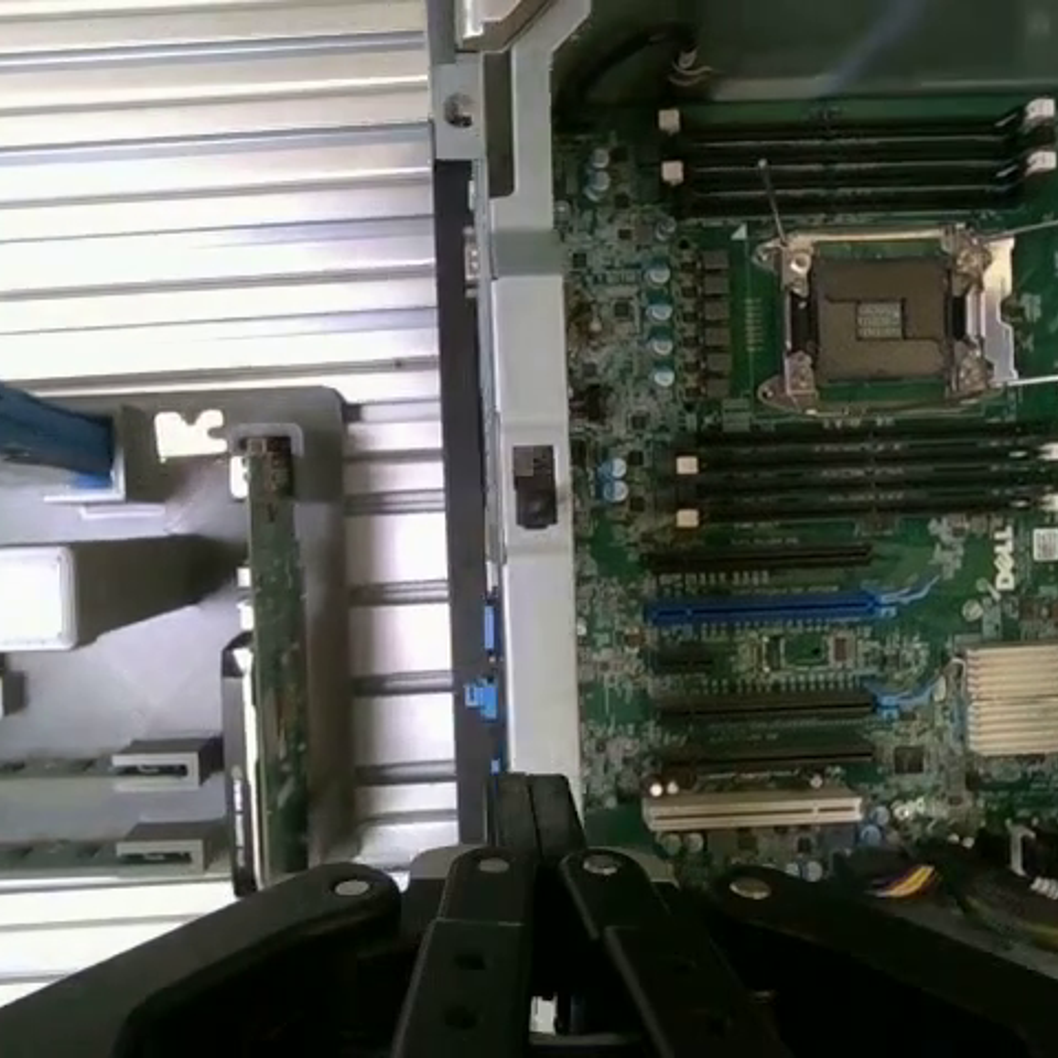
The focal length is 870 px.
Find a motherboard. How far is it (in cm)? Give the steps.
Pixel: (867, 353)
Opposite edges: (860, 102), (881, 846)
Size in pixels = sqrt((881 - 860)^2 + (846 - 102)^2) = 744 px
Real size: about 30.6 cm
Distance from the camera = focal length * real size / size in pixels = 870 * 30.6 / 744 = 35.8 cm
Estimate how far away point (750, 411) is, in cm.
35.6
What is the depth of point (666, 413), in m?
0.356
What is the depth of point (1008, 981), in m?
0.084
